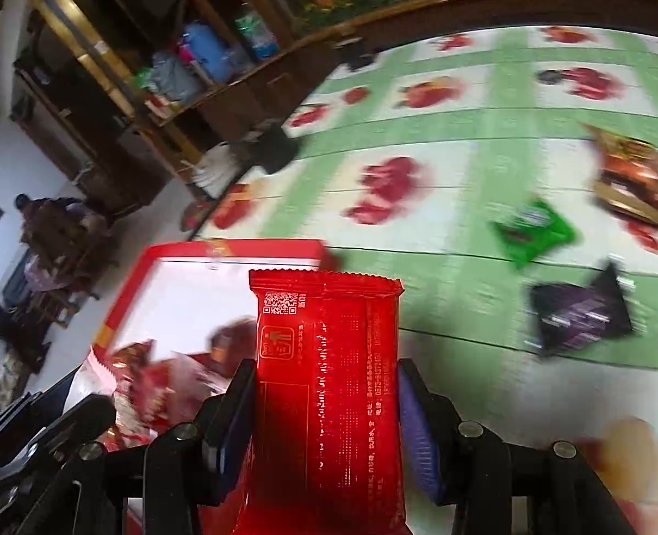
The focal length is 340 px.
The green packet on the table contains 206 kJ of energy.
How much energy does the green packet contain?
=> 206 kJ
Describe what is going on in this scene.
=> A black gripper is holding a shiny wrapped packet above a table covered with a checked, fruit-print cloth. An open box with more wrapped items sits on the left, and a few loose packets lie on the right. Behind the table there are shelves with assorted items, and a person is visible in the far background.
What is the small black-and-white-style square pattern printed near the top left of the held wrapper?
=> It is a QR code.
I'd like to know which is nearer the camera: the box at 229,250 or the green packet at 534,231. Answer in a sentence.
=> In this photo, of the box at 229,250 and the green packet at 534,231, the one closer to the camera is the green packet.
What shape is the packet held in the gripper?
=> It is a long rectangle with crimped, zigzag edges at its top.
